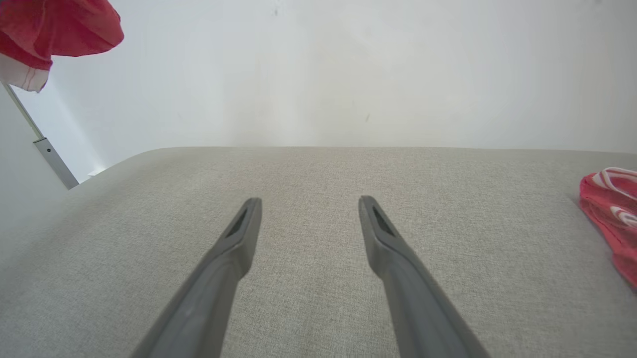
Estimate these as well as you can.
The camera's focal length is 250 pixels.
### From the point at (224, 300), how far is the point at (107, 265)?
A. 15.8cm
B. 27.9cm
B. 27.9cm

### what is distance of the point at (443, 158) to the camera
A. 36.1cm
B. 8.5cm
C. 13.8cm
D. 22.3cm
A. 36.1cm

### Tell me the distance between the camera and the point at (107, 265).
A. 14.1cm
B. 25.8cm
B. 25.8cm

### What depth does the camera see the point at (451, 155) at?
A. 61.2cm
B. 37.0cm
B. 37.0cm

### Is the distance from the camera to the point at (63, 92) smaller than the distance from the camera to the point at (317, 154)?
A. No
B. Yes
A. No

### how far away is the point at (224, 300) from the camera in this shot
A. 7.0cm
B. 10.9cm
A. 7.0cm

